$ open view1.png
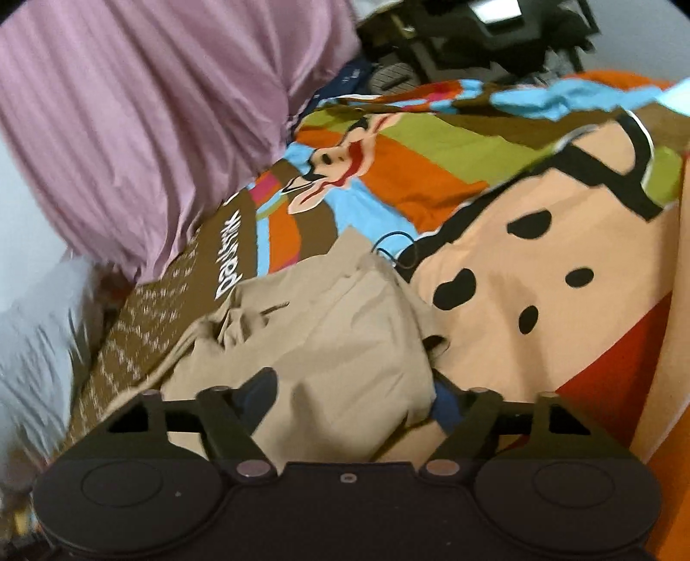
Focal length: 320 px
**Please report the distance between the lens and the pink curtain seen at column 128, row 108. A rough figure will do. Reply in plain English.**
The image puts the pink curtain seen at column 128, row 108 at a depth of 82 cm.

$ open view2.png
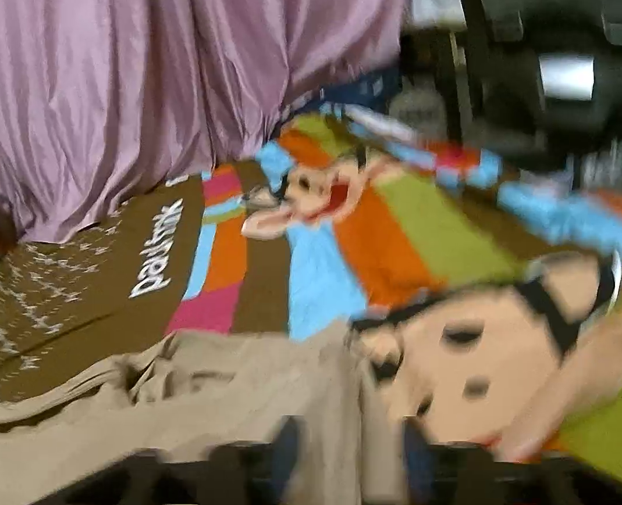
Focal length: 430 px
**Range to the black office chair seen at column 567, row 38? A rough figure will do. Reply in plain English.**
In this image, the depth of the black office chair seen at column 567, row 38 is roughly 70 cm.

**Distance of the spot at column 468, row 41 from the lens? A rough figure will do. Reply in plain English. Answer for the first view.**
The distance between the camera and the spot at column 468, row 41 comes out to 58 cm.

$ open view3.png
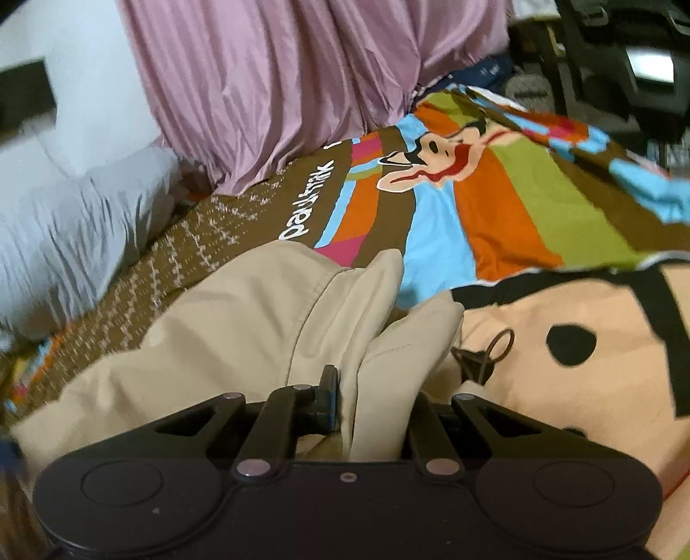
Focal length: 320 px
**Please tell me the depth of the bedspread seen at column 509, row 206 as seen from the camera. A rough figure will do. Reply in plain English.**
The image puts the bedspread seen at column 509, row 206 at a depth of 32 cm.

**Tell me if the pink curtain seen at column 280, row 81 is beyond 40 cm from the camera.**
Yes.

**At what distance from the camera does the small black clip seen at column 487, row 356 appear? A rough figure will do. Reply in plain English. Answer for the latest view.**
The range from the camera to the small black clip seen at column 487, row 356 is 18 cm.

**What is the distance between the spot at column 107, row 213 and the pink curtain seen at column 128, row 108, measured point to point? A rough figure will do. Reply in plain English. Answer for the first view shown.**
The distance from the spot at column 107, row 213 to the pink curtain seen at column 128, row 108 is 44 cm.

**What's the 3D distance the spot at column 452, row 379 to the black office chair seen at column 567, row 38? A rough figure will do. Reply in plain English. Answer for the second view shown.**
The actual distance between the spot at column 452, row 379 and the black office chair seen at column 567, row 38 is close to 82 cm.

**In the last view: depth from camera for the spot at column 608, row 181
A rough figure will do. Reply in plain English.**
In camera coordinates, the spot at column 608, row 181 has a depth of 27 cm.

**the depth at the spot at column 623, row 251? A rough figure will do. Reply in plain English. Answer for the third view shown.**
The spot at column 623, row 251 lies at roughly 20 cm from the camera.

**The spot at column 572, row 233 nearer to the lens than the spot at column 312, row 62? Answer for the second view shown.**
Yes.

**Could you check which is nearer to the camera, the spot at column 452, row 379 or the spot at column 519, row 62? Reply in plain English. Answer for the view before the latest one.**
Between the spot at column 452, row 379 and the spot at column 519, row 62, the one that comes first in depth is the spot at column 452, row 379.

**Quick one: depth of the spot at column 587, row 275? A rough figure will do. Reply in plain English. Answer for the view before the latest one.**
From where the picture was taken, the spot at column 587, row 275 is about 30 cm away.

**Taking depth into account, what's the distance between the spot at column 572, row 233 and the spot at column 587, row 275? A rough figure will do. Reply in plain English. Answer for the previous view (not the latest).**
Taking depth into account, the spot at column 572, row 233 and the spot at column 587, row 275 are 12 cm apart.

